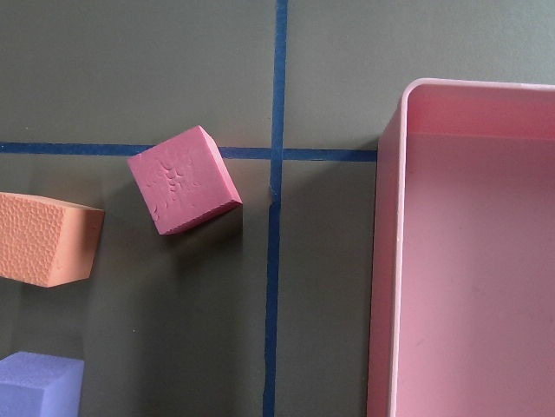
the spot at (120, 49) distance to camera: 0.358 m
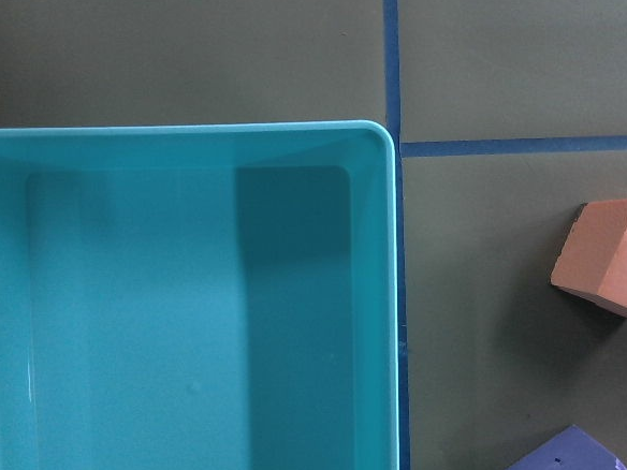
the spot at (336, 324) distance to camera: 0.345 m
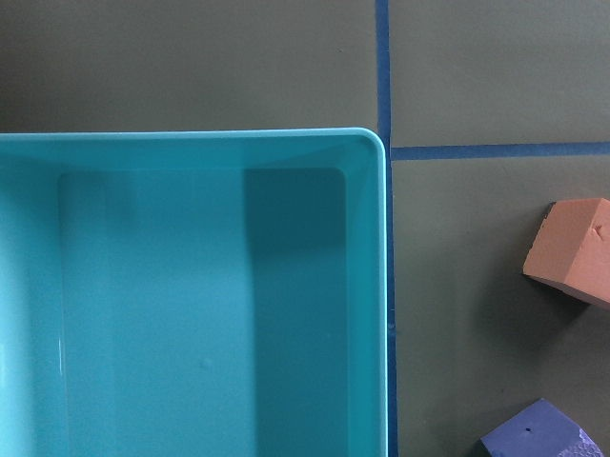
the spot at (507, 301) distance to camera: 0.349 m
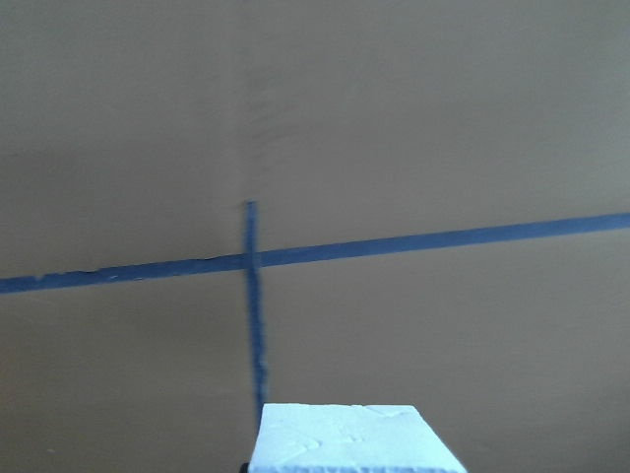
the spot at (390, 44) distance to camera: 0.288 m
